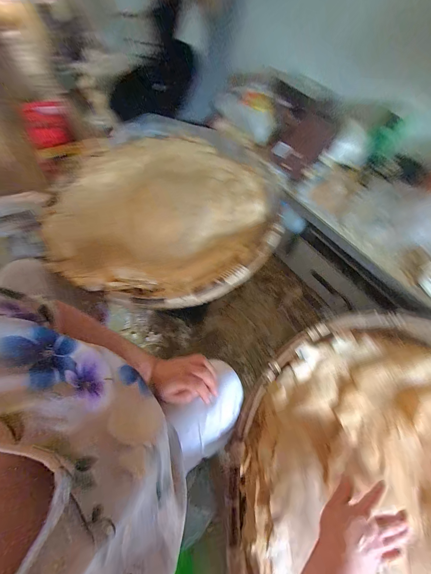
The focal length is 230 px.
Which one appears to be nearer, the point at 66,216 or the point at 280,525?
the point at 280,525

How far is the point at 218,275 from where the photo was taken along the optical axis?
55.6 cm

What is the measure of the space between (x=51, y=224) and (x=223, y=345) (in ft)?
2.30

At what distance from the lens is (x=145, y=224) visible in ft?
2.38

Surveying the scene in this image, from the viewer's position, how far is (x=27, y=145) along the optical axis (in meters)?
1.19

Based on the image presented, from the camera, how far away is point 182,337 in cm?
94.0

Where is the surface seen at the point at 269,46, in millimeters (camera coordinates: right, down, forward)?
(198, -881, 840)

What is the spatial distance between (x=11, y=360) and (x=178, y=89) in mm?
1054

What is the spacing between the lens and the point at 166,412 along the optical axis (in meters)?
0.41

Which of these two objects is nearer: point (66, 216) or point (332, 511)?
point (332, 511)

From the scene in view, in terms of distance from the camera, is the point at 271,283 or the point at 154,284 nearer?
the point at 154,284

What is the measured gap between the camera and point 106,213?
0.70 meters

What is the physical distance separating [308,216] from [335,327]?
1.303 ft

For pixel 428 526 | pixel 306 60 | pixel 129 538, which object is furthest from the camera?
pixel 306 60

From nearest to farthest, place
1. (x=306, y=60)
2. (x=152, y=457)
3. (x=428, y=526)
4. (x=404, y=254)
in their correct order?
1. (x=152, y=457)
2. (x=428, y=526)
3. (x=404, y=254)
4. (x=306, y=60)

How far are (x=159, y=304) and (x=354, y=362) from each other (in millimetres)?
473

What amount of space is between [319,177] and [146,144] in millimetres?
566

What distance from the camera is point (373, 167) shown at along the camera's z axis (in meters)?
0.75

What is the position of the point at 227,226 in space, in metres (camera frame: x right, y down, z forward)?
(0.036, -0.176, 0.661)

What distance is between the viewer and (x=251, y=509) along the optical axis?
0.42 metres

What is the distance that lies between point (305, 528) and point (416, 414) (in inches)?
12.67

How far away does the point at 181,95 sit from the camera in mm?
902

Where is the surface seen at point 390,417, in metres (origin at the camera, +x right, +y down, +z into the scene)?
(0.366, 0.273, 0.480)
